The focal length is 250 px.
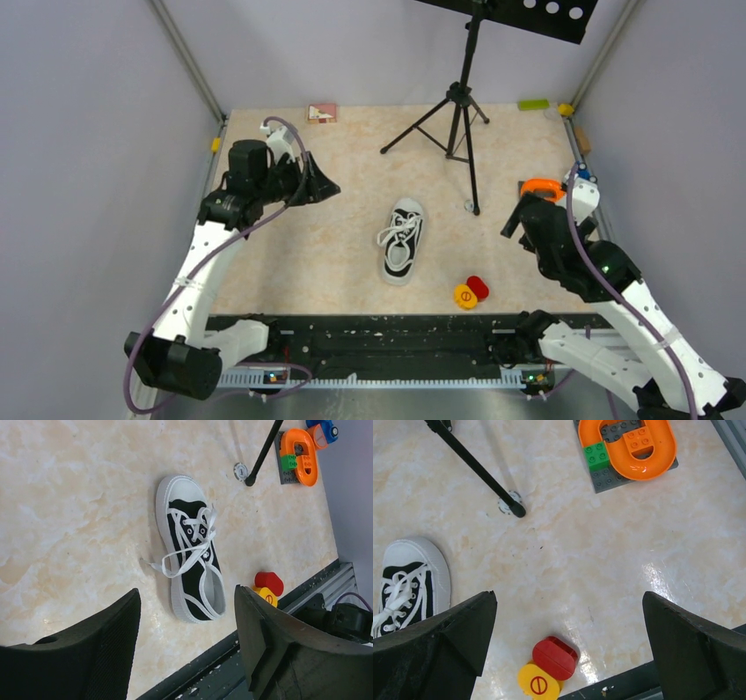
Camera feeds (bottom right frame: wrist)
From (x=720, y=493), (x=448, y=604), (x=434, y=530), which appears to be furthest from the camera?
(x=434, y=530)

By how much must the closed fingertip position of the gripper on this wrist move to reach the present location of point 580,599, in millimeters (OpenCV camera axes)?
(27, 37, 225)

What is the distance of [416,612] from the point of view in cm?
36.8

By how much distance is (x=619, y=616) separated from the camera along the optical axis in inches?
14.16

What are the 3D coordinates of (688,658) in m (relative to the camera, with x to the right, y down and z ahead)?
(0.046, 0.035, 0.087)

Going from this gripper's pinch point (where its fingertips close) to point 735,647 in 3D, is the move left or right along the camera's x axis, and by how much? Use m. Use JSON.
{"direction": "right", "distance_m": 0.044}

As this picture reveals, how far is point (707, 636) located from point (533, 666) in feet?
0.991

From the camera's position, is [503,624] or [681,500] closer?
[681,500]

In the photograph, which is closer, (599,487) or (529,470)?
(599,487)

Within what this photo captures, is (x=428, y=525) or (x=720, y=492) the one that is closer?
(x=720, y=492)

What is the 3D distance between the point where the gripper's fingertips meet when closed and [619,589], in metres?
0.232

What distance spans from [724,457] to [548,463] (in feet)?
0.876

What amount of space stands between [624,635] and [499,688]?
204 millimetres

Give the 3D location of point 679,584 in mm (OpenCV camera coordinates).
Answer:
(172, 35, 348)

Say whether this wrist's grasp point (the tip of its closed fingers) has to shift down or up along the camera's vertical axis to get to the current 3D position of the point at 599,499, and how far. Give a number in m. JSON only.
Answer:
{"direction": "up", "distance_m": 0.114}

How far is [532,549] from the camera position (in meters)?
0.398

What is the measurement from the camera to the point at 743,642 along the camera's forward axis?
0.074 meters

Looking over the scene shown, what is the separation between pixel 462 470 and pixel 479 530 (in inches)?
4.44

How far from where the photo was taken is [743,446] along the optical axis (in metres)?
0.351

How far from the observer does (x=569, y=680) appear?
1.189 ft

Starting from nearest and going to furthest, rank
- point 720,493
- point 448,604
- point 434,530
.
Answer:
1. point 720,493
2. point 448,604
3. point 434,530

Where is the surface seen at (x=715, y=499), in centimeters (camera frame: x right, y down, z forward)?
(22.7, -8.8, 35.2)

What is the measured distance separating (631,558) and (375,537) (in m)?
0.440

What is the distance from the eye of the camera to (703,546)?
348 mm

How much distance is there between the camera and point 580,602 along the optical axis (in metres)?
0.373

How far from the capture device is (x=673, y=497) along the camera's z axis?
0.364 metres

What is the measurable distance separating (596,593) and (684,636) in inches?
11.04
